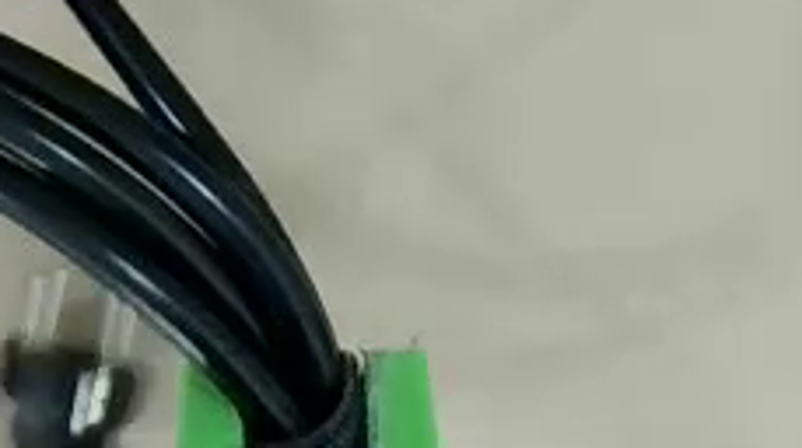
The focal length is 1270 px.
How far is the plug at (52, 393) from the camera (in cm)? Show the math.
Real span ~ 3.2 cm
Edge pixels: (5, 393), (138, 393)
Apparent span = 138 - 5 = 133 px
Depth = focal length * real span / apparent span = 1270 * 3.2 / 133 = 30.6 cm
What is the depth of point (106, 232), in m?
0.14
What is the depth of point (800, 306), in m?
0.28
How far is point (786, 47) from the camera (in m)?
0.27
